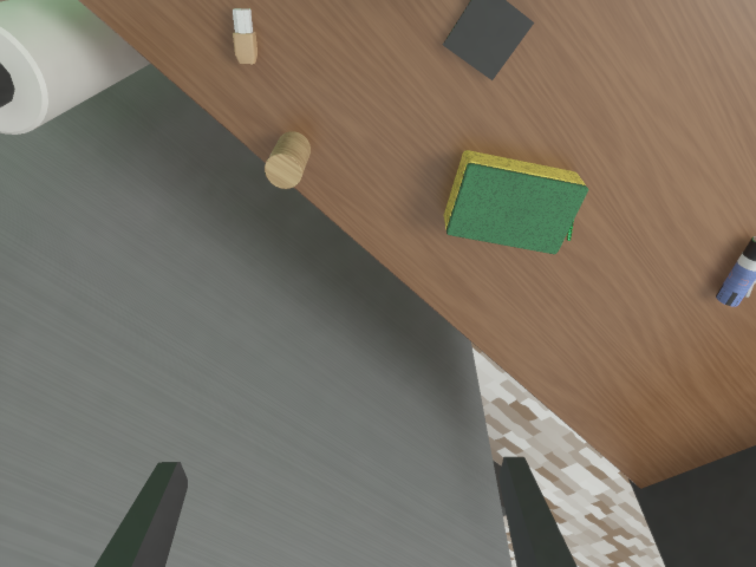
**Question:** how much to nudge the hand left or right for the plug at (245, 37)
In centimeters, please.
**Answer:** 8.5 centimeters left

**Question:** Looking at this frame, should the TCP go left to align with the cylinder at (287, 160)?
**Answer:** Yes

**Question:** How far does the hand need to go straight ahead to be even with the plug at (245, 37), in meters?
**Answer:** 0.318 meters

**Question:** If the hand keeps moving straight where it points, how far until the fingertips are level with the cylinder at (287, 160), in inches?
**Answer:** 11.0 inches

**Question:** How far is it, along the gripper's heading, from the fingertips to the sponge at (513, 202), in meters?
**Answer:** 0.291 meters

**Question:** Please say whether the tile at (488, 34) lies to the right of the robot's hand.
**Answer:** Yes

